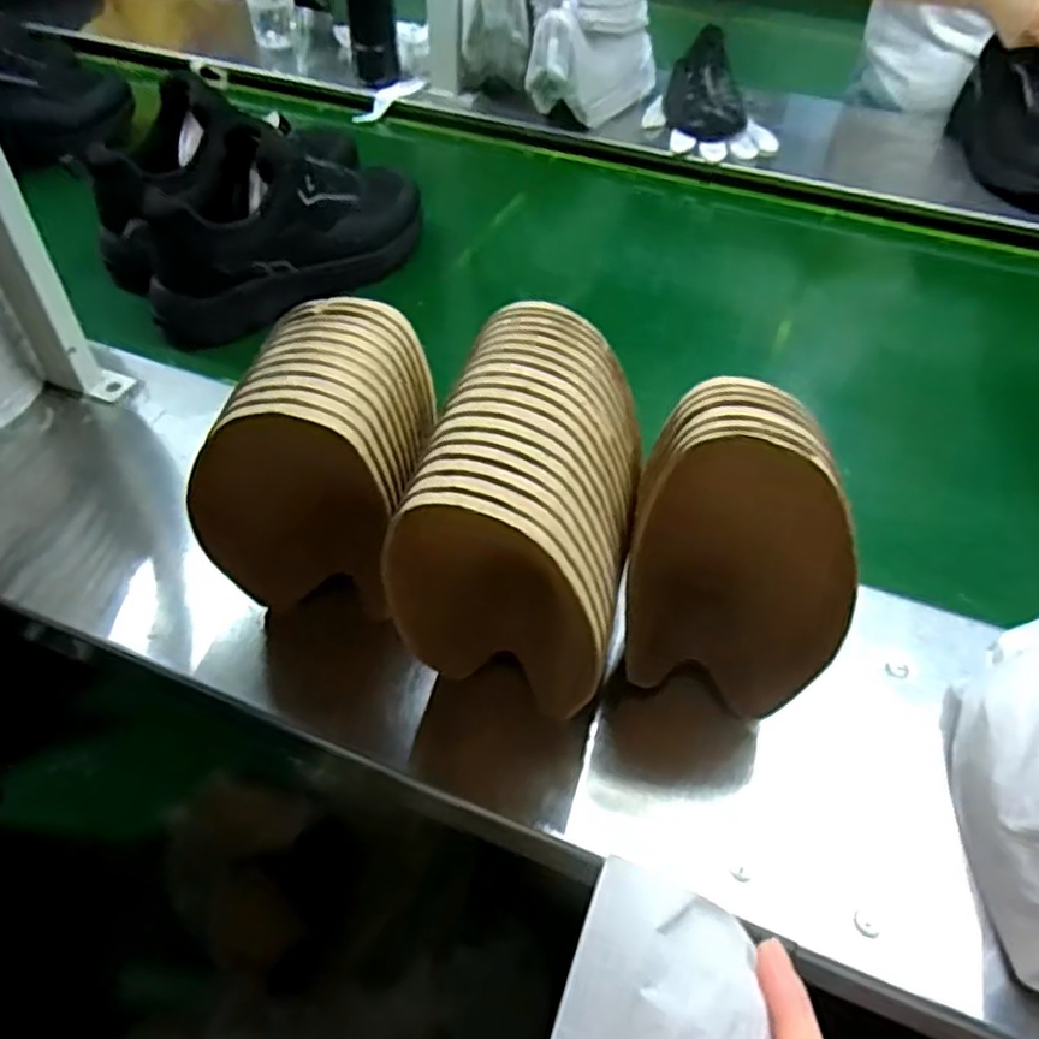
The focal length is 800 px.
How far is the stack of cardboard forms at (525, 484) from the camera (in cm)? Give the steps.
Edges: (531, 301), (462, 679)
Actual size ≈ 20.5 cm
Size in the image = √((531 − 462)² + (679 − 301)²) = 384 px
Depth = focal length × actual size ÷ size in the image = 800 × 20.5 ÷ 384 = 42.7 cm
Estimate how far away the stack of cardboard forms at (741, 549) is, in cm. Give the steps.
Edges: (743, 376), (743, 718)
Actual size ≈ 17.7 cm
Size in the image = 718 − 376 = 342 px
Depth = focal length × actual size ÷ size in the image = 800 × 17.7 ÷ 342 = 41.4 cm
